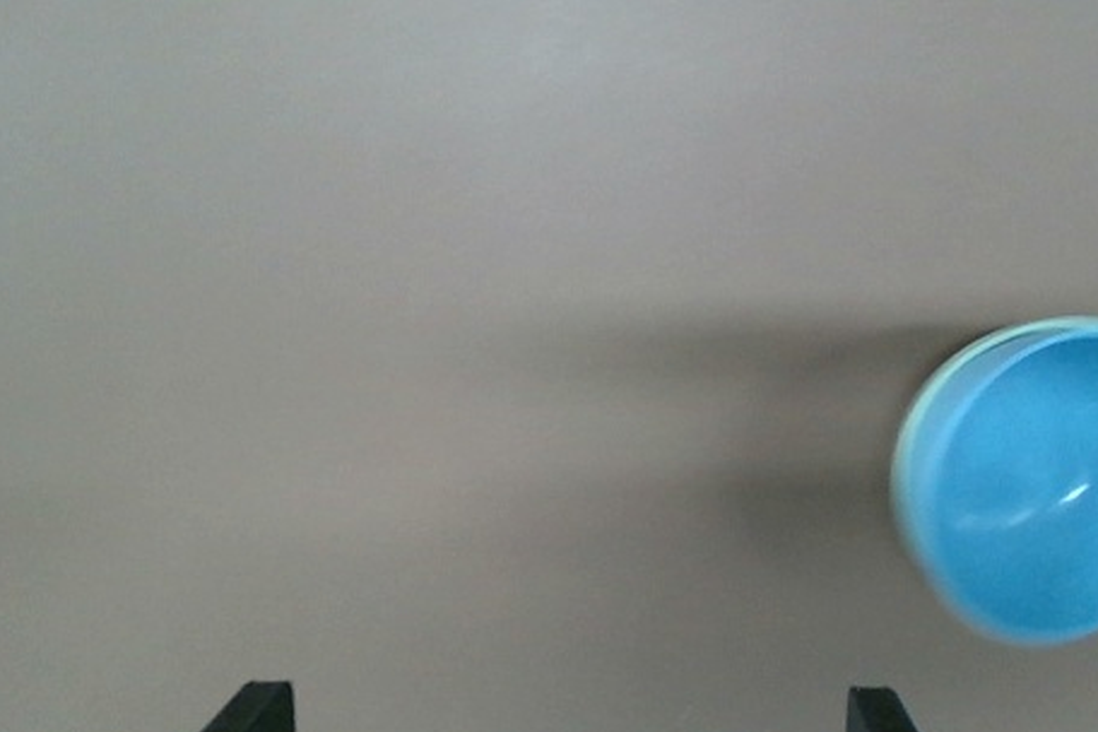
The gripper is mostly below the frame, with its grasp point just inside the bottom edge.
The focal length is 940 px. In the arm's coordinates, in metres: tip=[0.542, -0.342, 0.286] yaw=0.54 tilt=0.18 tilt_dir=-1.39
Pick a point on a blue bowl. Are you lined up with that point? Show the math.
Blue bowl: pixel (1070, 482)
Where the gripper would land: (648, 332)
Gap right in the image: about 0.196 m
Gap up in the image: about -0.070 m
Image right, in the arm's axes = (cos(yaw), sin(yaw)) = (cos(0.54), sin(0.54)) = (0.858, 0.514)
Image up, in the arm's axes = (-sin(yaw), cos(yaw)) = (-0.514, 0.858)
Move = gap right * image right + gap up * image up = 0.196 * (0.858, 0.514) + (-0.070) * (-0.514, 0.858) = (0.204, 0.041) m
New position = tip + move = (0.542, -0.342) + (0.204, 0.041) = (0.746, -0.301) m
Distance to move = sqrt(0.204^2 + 0.041^2) = 0.208 m
Lined up (within 0.02 m)? 0.208 >= 0.02, so no
